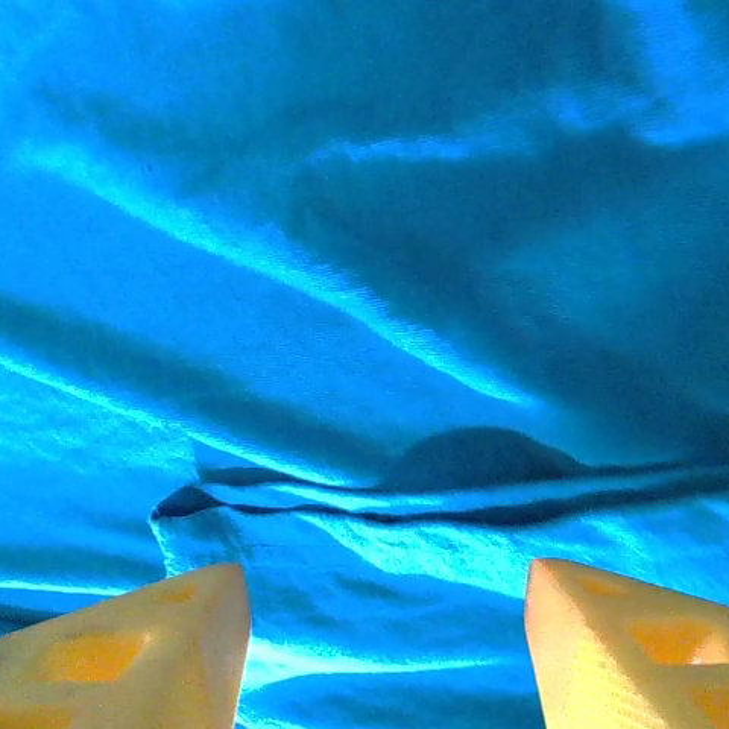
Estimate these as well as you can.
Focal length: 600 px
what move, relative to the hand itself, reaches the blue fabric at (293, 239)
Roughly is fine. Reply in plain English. Reaching the blue fabric at (293, 239) means the fingers travel 2 cm left, 4 cm up and 5 cm forward.
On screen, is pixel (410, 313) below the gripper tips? No.
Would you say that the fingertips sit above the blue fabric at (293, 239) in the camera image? No.
